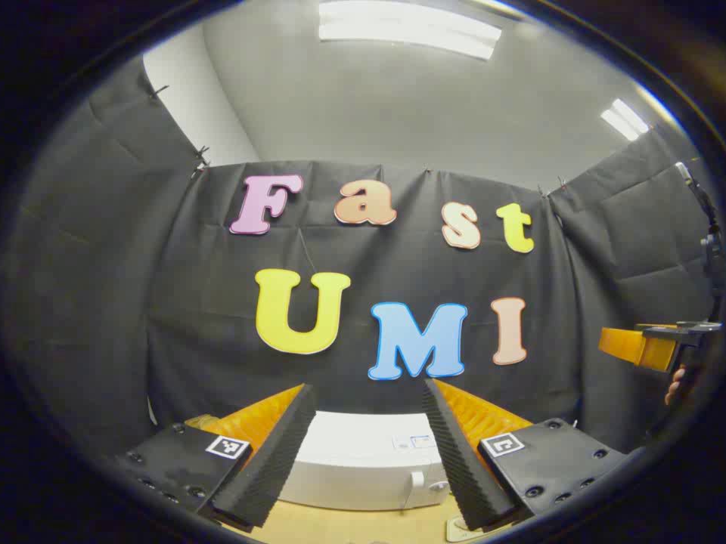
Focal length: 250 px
Tell me the distance between the camera and the point at (392, 447). (in cm)
38.6

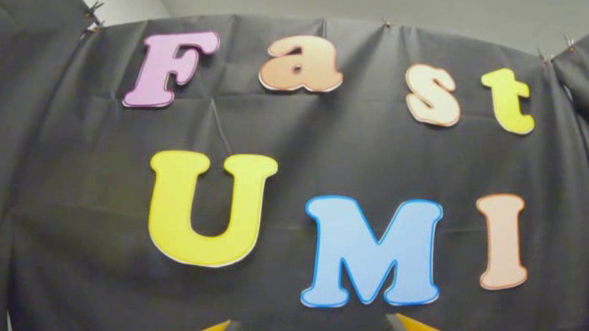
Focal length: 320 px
Tell me the distance between the camera and the point at (283, 181). (in cm)
80.0

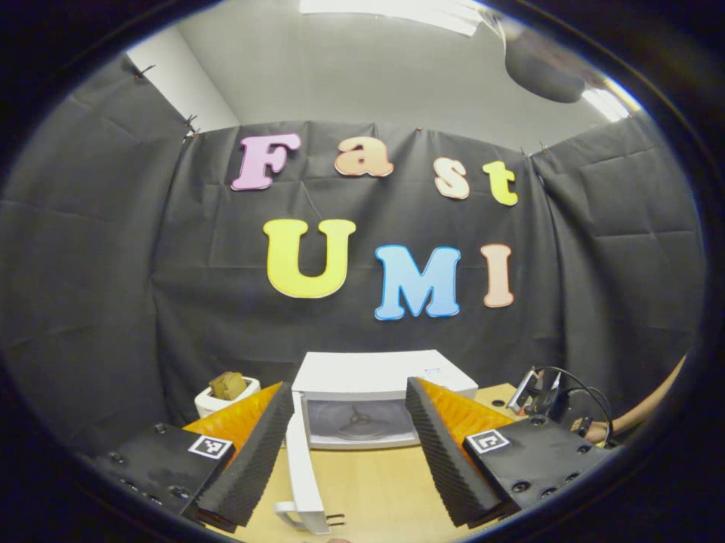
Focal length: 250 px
Tell me the distance between the camera and the point at (426, 136). (in cm)
107.2

